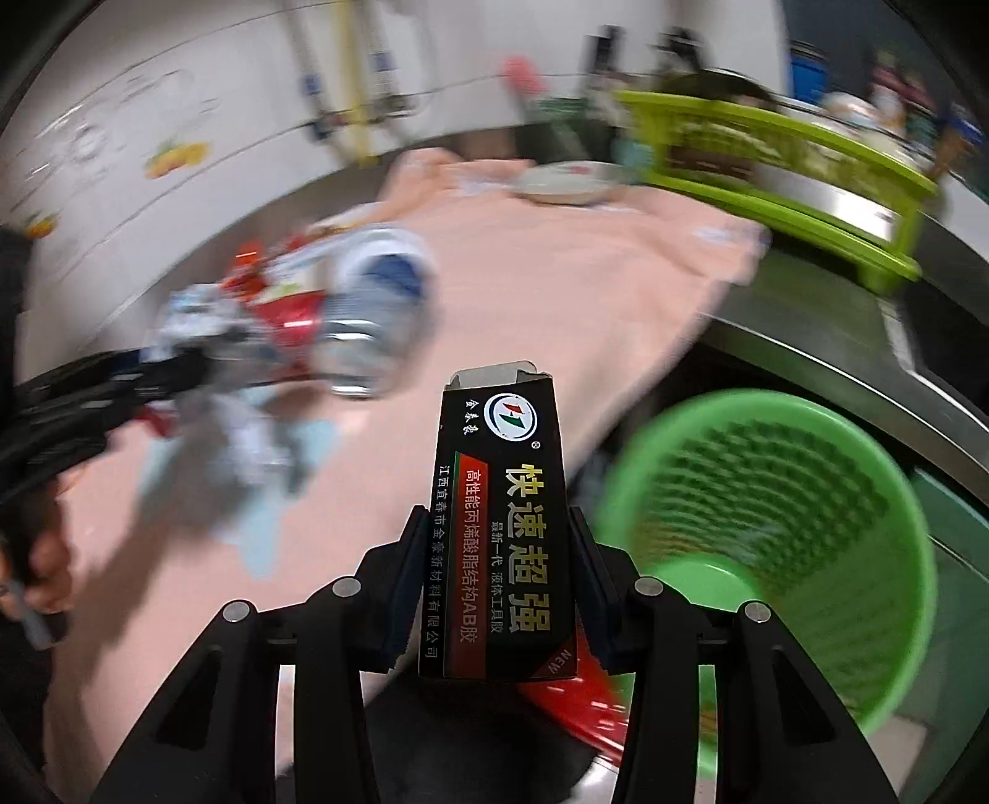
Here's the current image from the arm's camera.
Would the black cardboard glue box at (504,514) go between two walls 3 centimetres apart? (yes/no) no
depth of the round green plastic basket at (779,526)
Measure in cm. 29 centimetres
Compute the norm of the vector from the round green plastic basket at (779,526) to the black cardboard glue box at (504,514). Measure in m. 0.34 metres
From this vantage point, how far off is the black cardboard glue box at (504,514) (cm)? 11 centimetres
